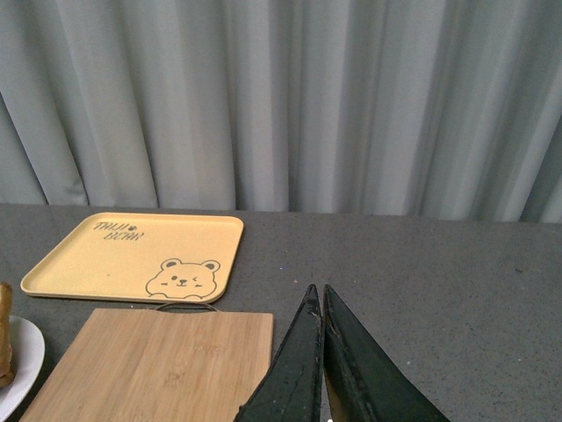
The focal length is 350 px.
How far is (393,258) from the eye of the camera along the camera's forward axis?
577 millimetres

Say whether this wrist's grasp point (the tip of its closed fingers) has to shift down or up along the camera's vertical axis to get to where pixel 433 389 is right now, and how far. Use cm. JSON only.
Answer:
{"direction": "down", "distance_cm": 16.7}

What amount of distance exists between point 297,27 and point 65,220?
22.42 inches

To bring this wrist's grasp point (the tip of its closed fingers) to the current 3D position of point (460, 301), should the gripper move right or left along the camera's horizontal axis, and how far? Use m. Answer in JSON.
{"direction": "right", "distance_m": 0.245}

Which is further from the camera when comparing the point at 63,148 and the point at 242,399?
the point at 63,148

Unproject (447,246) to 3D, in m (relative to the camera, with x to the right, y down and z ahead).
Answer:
(0.290, 0.055, 0.608)

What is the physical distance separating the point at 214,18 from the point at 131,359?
1.655ft

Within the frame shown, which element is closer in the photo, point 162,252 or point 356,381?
point 356,381

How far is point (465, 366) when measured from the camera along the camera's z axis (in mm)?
401

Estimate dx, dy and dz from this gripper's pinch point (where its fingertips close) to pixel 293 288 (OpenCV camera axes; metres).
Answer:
(0.010, 0.086, 0.415)

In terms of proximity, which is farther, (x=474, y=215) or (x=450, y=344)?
(x=474, y=215)

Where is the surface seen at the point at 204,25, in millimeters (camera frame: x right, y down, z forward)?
(-122, -299, 548)

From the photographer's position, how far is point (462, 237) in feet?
2.075

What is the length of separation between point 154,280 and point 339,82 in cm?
44.0

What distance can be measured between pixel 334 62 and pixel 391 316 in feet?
1.350

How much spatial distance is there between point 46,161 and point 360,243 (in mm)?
620

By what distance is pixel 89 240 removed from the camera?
628mm

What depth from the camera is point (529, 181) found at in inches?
25.69

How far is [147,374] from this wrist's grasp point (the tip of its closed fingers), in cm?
35.2

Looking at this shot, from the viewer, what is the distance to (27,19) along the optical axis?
0.565 m

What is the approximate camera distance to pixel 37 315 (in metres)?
0.474

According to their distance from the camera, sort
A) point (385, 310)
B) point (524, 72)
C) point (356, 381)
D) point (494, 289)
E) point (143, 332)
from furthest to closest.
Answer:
point (524, 72) → point (494, 289) → point (385, 310) → point (143, 332) → point (356, 381)

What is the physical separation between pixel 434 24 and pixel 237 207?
48.5 centimetres

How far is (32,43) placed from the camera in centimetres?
58.2

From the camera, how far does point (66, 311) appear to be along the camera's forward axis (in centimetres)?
48.0

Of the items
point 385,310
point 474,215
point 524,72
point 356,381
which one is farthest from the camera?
point 474,215

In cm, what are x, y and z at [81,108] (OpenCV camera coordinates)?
(-36.4, -19.4, 63.1)
